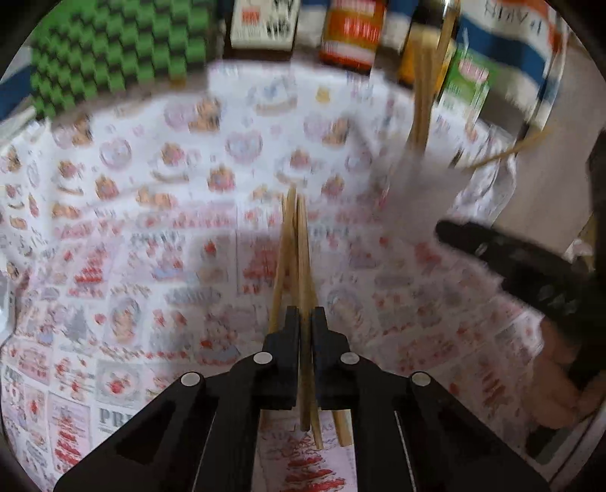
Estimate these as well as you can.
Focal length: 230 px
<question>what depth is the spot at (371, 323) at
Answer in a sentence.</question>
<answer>The estimated depth of the spot at (371, 323) from the camera is 171 mm.</answer>
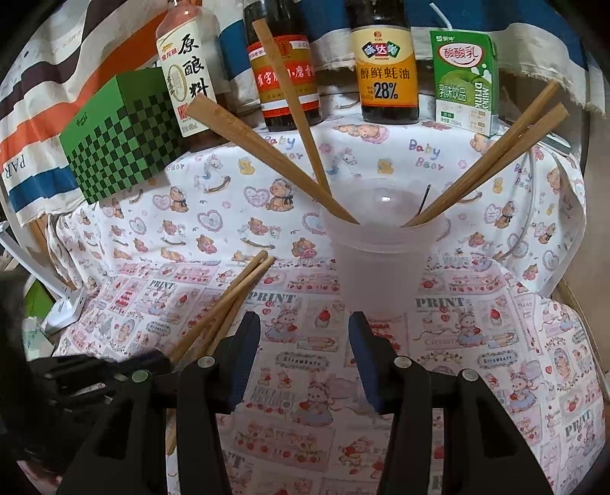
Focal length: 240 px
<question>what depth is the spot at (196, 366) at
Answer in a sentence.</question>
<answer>The estimated depth of the spot at (196, 366) from the camera is 72 mm.</answer>
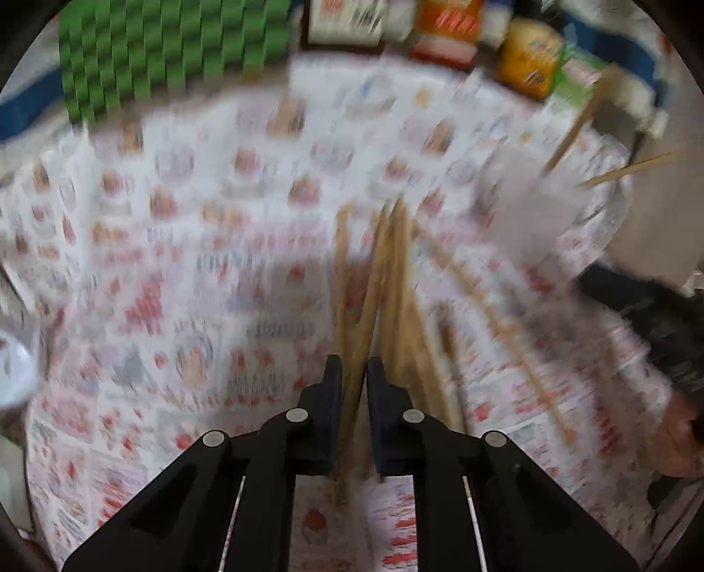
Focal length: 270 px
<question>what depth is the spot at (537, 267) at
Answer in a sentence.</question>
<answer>The estimated depth of the spot at (537, 267) from the camera is 235 mm.</answer>
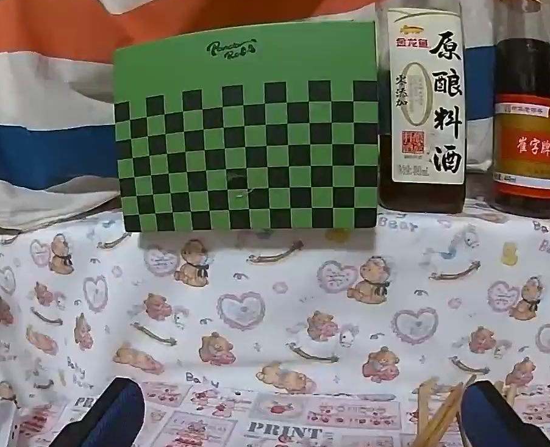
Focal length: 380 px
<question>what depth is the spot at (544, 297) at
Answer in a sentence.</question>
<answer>The estimated depth of the spot at (544, 297) from the camera is 239 mm.</answer>
